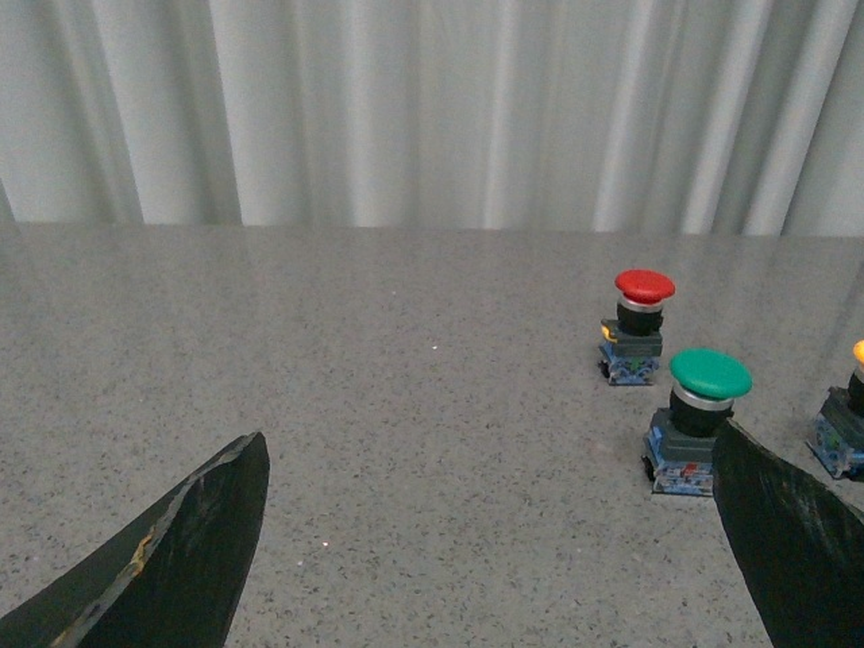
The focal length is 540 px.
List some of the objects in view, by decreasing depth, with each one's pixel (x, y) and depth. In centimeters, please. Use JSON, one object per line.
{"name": "white curtain", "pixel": [747, 116], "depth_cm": 61.1}
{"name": "red button", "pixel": [641, 286], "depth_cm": 35.0}
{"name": "green button", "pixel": [708, 373], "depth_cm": 26.2}

